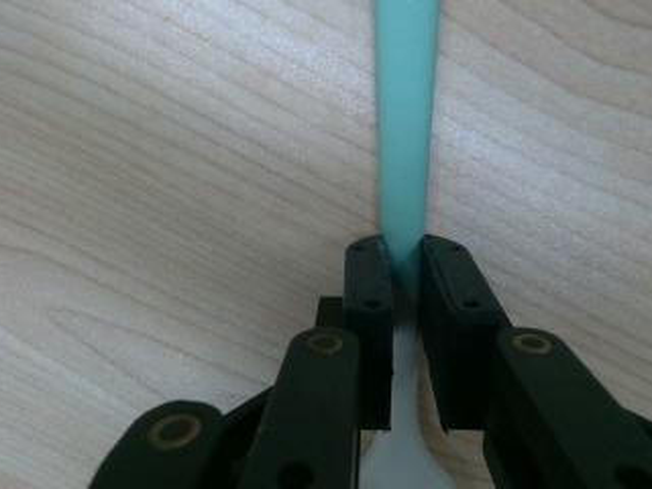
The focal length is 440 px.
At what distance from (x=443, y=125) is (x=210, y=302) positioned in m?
0.072

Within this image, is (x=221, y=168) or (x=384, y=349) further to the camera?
(x=221, y=168)

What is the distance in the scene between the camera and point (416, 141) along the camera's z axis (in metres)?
0.085

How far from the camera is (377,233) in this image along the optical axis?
9.6cm

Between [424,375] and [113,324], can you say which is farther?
[113,324]

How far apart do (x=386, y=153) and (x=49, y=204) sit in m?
0.084

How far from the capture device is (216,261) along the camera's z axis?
11.2 centimetres

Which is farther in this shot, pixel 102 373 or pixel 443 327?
pixel 102 373

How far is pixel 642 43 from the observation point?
9.7cm

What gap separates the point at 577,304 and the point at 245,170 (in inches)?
3.49

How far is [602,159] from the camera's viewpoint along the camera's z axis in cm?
10.1

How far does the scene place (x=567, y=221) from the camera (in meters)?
0.103

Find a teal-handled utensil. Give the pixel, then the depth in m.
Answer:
(404, 113), 0.083 m

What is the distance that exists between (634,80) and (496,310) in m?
0.073

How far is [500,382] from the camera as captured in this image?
6.6 centimetres

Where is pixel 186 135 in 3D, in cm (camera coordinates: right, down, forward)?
(-3.3, -2.6, 10.9)

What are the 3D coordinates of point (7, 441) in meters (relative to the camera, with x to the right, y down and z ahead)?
(-0.083, 0.052, 0.123)

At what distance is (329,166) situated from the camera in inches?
4.22
